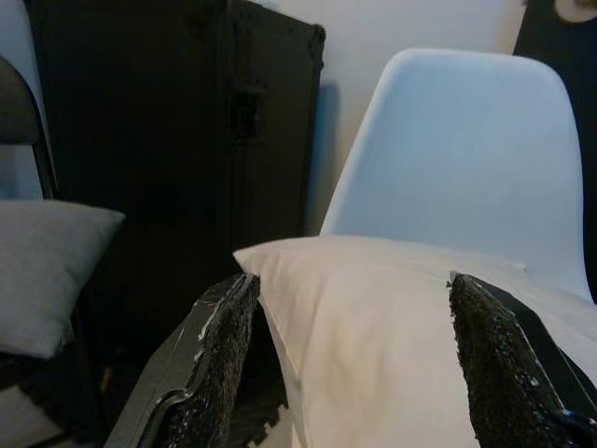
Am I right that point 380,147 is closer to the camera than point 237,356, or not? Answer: no
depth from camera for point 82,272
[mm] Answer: Along the camera's viewing axis, point 82,272 is 492 millimetres out.
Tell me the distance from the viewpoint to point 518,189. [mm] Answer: Point 518,189 is at a depth of 525 millimetres.
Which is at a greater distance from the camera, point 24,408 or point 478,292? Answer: Between point 24,408 and point 478,292, the more distant from the lens is point 24,408.
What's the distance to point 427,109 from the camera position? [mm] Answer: Looking through the camera, point 427,109 is about 505 millimetres away.
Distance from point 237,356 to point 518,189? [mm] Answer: Point 518,189 and point 237,356 sit about 544 millimetres from each other.
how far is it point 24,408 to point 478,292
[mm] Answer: The distance of point 24,408 from point 478,292 is about 1097 millimetres.
